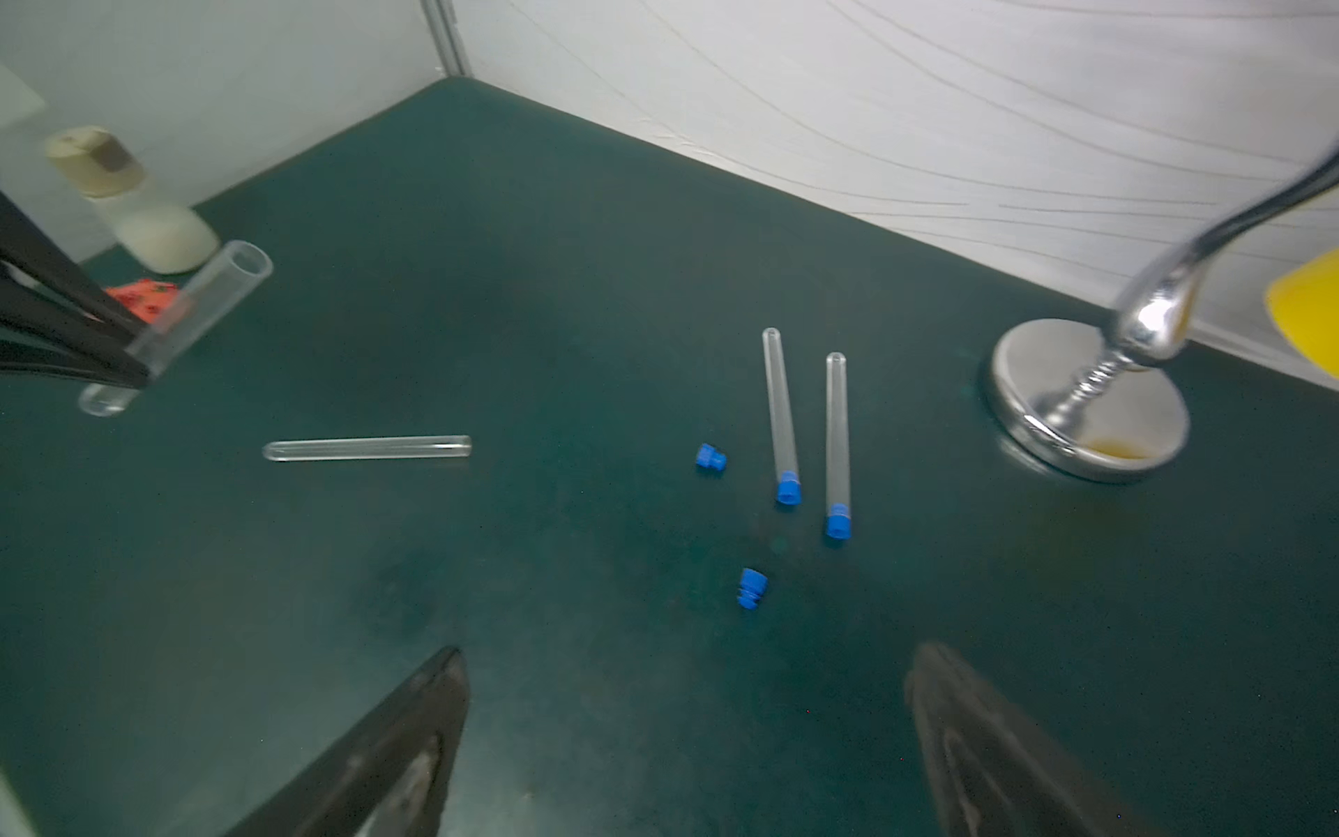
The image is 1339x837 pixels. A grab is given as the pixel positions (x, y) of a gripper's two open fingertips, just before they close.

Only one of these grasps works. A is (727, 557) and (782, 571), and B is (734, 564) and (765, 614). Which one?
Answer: B

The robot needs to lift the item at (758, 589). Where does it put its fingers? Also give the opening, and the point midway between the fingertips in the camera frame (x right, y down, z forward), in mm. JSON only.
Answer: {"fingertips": [[716, 575], [787, 599]], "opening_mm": 49, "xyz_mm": [44, 113, 318]}

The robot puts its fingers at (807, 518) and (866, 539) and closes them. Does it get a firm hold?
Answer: Yes

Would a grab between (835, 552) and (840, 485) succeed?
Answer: No

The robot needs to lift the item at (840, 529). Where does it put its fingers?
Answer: [[811, 511], [863, 527]]

